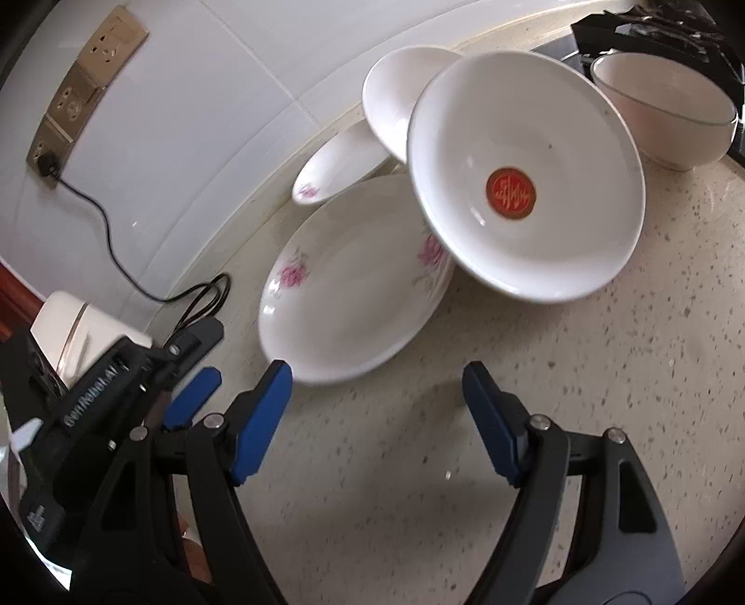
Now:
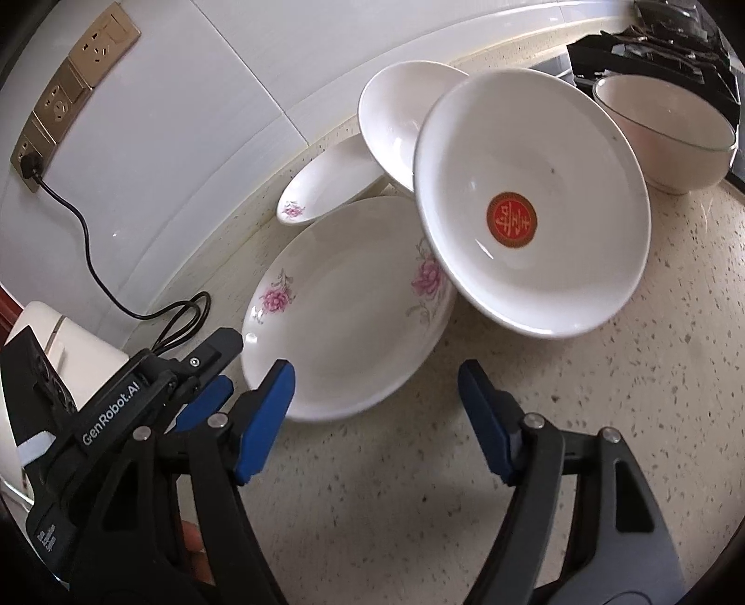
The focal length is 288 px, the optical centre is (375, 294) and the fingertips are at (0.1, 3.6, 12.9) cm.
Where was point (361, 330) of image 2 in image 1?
[371, 300]
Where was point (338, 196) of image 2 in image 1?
[351, 176]
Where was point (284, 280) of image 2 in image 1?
[300, 256]
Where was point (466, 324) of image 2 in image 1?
[468, 293]
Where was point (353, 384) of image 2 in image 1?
[362, 347]
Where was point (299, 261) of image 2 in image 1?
[313, 239]
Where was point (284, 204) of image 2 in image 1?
[299, 186]
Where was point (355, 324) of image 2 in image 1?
[365, 294]
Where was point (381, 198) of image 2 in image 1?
[389, 177]
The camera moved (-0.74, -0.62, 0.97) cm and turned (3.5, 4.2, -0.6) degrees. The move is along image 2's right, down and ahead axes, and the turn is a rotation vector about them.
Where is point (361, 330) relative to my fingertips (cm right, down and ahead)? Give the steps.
Match in image 1: (371, 300)
Lens distortion: small
With the camera's turn undone = (371, 300) rotated by (-3.5, -4.2, 0.6) degrees = (350, 318)
Shift in y = 318 - 330 = -12 px
Pixels from centre = 318 - 294 = 24 px
Depth = (focal length * move down - pixels from centre * move ahead) / shift = (288 * (-0.62) - 24 * 0.97) / (-12) = (-178.56 - 23.28) / (-12) = -201.84 / (-12) = 16.8 cm
Right of the camera = (x - centre x) * depth / focal length = (361 - 375) * 16.8 / 288 = -0.8 cm
Down from the camera = (y - centre y) * depth / focal length = (330 - 294) * 16.8 / 288 = 2.1 cm
From the fingertips = (right, down, depth) - fingertips = (-0.8, 2.1, 16.8) - (0.1, 3.6, 12.9) = (-0.9, -1.5, 3.9) cm
Between the fingers? no
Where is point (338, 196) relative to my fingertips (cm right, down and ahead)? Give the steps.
Match in image 1: (351, 176)
Lens distortion: small
With the camera's turn undone = (351, 176) rotated by (-3.5, -4.2, 0.6) degrees = (331, 195)
Shift in x = 331 - 338 = -7 px, too small to triangulate
Estimated depth ≈ 26.6 cm
Right of the camera ≈ -3.5 cm
Down from the camera ≈ -9.5 cm
From the fingertips = (right, down, depth) - fingertips = (-3.5, -9.5, 26.6) - (0.1, 3.6, 12.9) = (-3.6, -13.1, 13.7) cm
Between the fingers? no
